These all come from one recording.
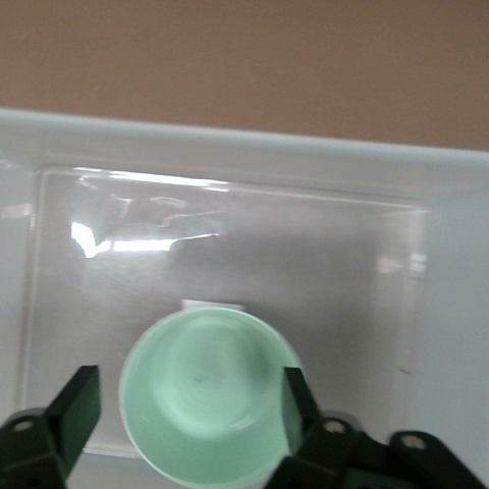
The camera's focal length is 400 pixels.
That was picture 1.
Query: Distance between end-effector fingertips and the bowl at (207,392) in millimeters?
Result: 147
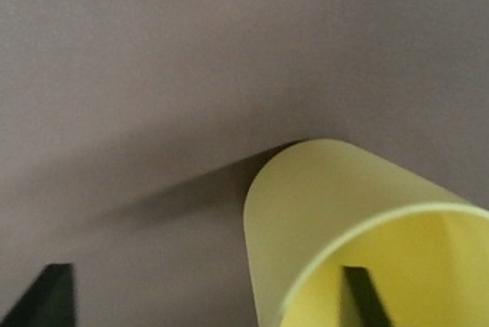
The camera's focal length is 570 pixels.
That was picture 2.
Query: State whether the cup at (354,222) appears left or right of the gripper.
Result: right
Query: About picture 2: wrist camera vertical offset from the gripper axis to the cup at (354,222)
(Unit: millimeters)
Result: up: 35
